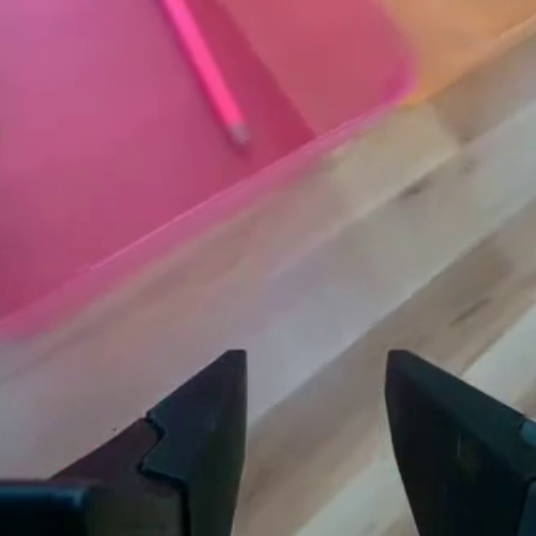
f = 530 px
Q1. What is the current distance between the fingertips and the pink bin seen at column 112, row 171? Give it in inches. Number only.
A1. 6.0

Q2. to reach the pink pen seen at column 177, row 10 the gripper should move how much each direction in its frame
Give it in inches. Number only. Use signs: + is right and down and forward.
A2. -2.2, -3.6, +6.9

Q3. Is the orange bin seen at column 464, row 23 positioned less than 23 inches from the arm's fingertips? (yes/no)
A3. yes

